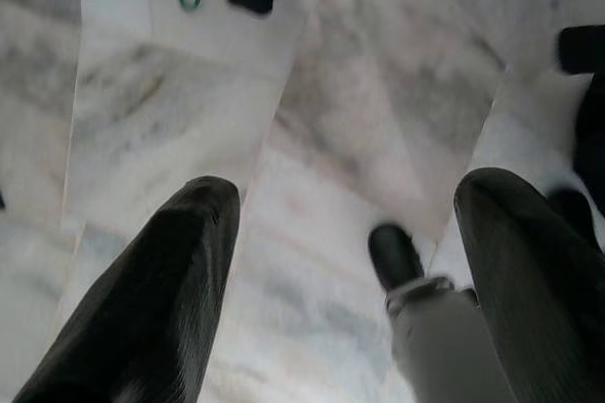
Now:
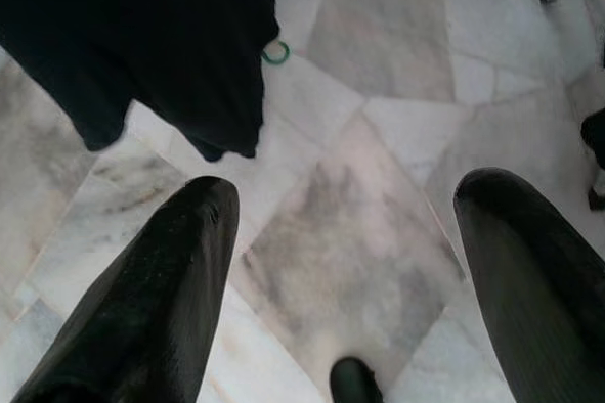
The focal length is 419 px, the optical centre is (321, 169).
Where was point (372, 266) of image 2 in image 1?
[410, 84]
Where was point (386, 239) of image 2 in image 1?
[417, 53]
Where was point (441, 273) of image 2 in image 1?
[482, 69]
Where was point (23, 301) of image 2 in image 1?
[72, 232]
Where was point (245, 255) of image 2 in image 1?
[277, 115]
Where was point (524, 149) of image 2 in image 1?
out of view
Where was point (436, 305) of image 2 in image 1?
[484, 102]
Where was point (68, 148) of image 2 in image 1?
[38, 66]
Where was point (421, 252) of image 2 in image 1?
[456, 54]
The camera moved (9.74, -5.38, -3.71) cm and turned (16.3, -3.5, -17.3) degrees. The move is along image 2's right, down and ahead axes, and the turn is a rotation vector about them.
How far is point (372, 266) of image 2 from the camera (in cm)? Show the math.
Match in image 1: (410, 84)
Lens distortion: small
Without the rotation = (410, 84) rotated by (-16.3, 3.5, 17.3) degrees = (440, 237)
Disparity in x = 440 - 372 = 68 px
Pixels from centre = 440 - 321 = 119 px
Depth = (focal length * move right - pixels from centre * move ahead) / disparity = (419 * 9.74 - 119 * (-3.71)) / 68 = (4081.06 - (-441.49)) / 68 = 4522.55 / 68 = 66.5 cm
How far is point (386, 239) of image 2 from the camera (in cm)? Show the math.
Match in image 1: (417, 53)
Lens distortion: small
Without the rotation = (417, 53) rotated by (-16.3, 3.5, 17.3) degrees = (453, 209)
Disparity in x = 453 - 386 = 67 px
Pixels from centre = 453 - 321 = 132 px
Depth = (focal length * move right - pixels from centre * move ahead) / disparity = (419 * 9.74 - 132 * (-3.71)) / 67 = (4081.06 - (-489.72)) / 67 = 4570.78 / 67 = 68.2 cm
